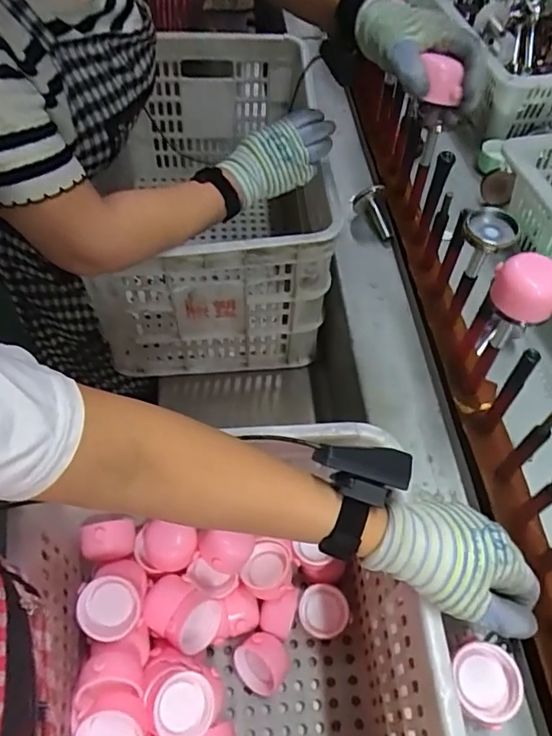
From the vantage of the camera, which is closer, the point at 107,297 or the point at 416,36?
the point at 416,36

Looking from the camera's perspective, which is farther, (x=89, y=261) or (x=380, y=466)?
(x=89, y=261)

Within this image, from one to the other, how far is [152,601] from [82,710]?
0.114m

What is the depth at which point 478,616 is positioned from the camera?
0.398 metres

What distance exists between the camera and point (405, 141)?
0.881m

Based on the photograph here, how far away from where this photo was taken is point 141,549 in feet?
2.012

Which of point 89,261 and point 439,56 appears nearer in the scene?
point 439,56

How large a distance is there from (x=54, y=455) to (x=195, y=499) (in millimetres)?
100

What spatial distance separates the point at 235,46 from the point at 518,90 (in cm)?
45.4

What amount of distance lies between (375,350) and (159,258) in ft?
0.960

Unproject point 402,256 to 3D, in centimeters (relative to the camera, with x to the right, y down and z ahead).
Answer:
(17.7, -15.5, 75.2)

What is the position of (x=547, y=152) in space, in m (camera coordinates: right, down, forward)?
(0.369, -0.292, 0.732)

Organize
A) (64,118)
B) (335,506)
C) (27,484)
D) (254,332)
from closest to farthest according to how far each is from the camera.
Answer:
(27,484) → (335,506) → (64,118) → (254,332)

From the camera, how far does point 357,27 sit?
52.1 cm

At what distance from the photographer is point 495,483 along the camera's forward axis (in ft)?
1.894

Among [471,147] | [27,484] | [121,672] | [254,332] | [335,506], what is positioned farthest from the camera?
[471,147]

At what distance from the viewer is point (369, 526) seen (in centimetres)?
39.6

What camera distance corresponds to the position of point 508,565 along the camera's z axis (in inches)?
15.81

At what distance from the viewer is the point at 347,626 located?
0.639 meters

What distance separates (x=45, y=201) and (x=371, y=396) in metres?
0.416

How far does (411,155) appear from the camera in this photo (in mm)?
921

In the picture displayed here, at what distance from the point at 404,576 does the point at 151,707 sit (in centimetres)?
27.4

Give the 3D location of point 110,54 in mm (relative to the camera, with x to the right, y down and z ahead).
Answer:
(-183, -346, 596)
